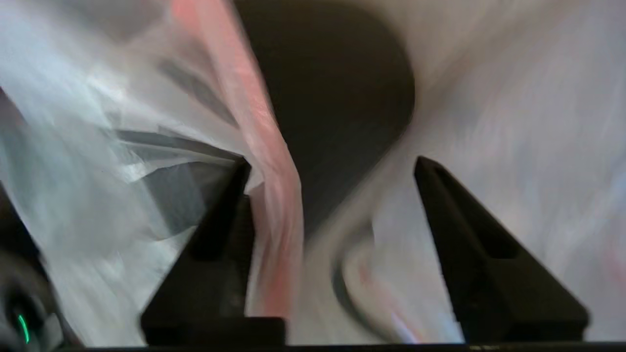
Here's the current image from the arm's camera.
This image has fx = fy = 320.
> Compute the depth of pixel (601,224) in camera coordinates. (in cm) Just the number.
19.4
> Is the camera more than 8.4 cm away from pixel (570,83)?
yes
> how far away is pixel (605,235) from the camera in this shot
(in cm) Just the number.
19.4
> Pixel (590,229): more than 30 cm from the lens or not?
no
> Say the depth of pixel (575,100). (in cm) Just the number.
19.3
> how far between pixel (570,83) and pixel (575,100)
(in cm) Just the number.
1.3
